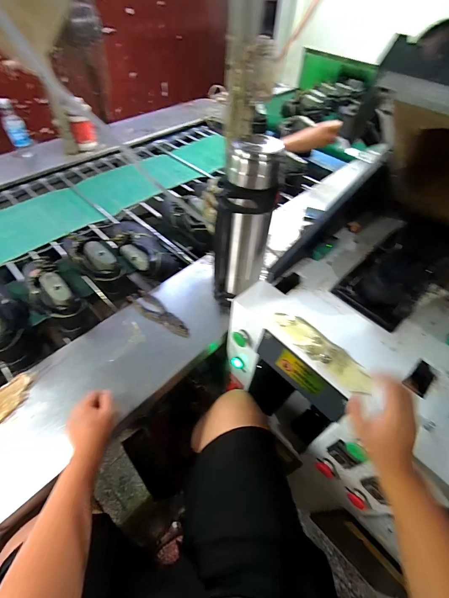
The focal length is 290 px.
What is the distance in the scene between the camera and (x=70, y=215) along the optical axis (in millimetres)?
1130

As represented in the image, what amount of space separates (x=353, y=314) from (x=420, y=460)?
267mm

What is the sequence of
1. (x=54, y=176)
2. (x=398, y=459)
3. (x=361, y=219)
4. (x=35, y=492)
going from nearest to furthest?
(x=398, y=459) → (x=35, y=492) → (x=361, y=219) → (x=54, y=176)

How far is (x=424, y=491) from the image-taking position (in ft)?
1.216

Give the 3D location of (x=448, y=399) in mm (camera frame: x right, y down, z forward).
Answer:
(381, 172, 487)

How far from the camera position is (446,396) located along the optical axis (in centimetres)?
48.9

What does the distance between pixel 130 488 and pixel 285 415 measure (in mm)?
737

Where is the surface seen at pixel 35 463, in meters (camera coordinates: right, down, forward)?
(-0.362, 0.315, 0.549)

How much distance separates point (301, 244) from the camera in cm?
66.6

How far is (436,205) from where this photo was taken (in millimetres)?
716

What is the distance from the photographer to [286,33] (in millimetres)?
2082

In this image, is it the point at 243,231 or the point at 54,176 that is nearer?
the point at 243,231

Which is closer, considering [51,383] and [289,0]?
[51,383]

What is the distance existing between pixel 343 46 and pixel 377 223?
1882 mm

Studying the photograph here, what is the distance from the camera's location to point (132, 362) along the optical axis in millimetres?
669

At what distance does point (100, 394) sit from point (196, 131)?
1.611 metres

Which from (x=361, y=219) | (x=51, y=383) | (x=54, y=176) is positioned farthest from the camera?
(x=54, y=176)

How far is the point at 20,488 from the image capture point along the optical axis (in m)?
0.520

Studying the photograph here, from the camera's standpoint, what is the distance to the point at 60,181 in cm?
127.2

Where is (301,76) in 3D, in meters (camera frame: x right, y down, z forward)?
(0.577, -1.661, 2.139)

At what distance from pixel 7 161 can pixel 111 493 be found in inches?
58.54

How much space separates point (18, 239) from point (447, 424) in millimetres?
1255

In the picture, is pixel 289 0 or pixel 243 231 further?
pixel 289 0
